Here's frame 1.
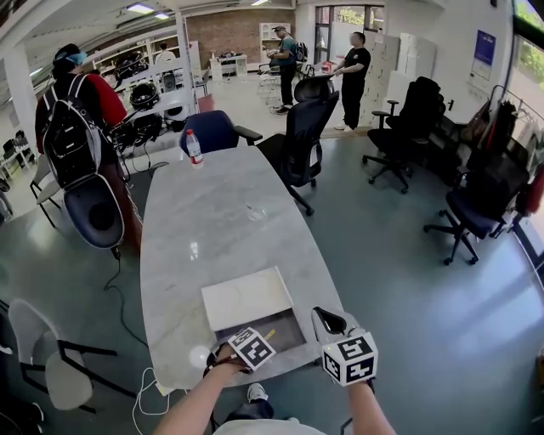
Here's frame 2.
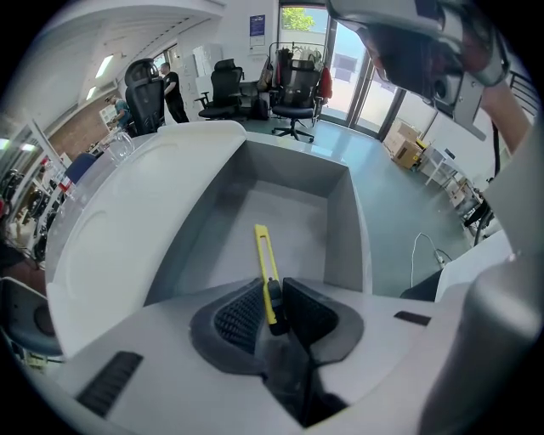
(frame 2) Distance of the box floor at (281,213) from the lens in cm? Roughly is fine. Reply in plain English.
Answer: The camera is 15 centimetres from the box floor at (281,213).
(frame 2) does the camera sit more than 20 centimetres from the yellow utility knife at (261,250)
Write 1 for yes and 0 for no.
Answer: 0
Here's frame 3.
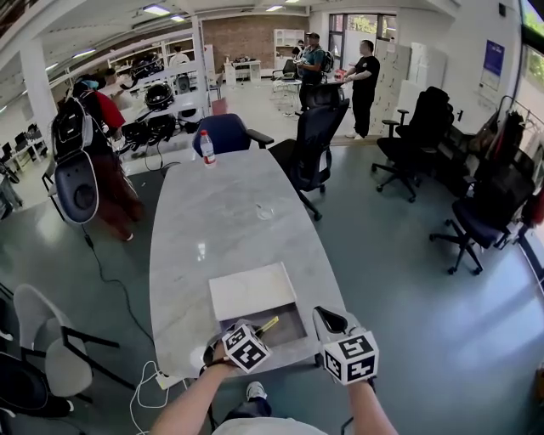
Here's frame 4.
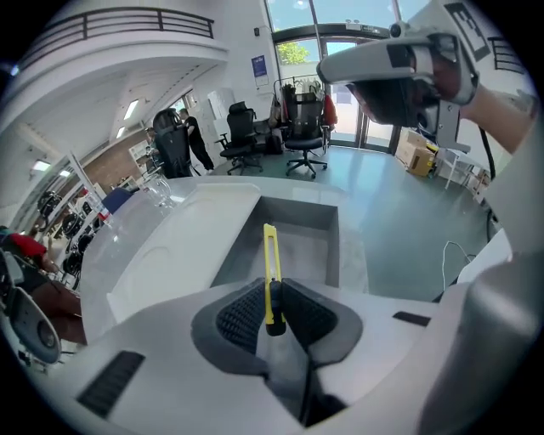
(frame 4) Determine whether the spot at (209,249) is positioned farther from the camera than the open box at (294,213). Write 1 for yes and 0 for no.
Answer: 0
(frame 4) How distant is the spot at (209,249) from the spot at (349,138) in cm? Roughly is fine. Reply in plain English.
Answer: Roughly 359 centimetres in a straight line.
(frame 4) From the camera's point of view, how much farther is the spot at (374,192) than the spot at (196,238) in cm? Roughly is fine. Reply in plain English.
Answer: Depth difference is 125 centimetres.
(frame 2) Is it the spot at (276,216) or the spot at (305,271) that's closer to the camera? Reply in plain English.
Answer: Looks like the spot at (305,271).
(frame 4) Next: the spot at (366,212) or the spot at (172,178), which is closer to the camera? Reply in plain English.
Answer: The spot at (172,178) is nearer the lens.
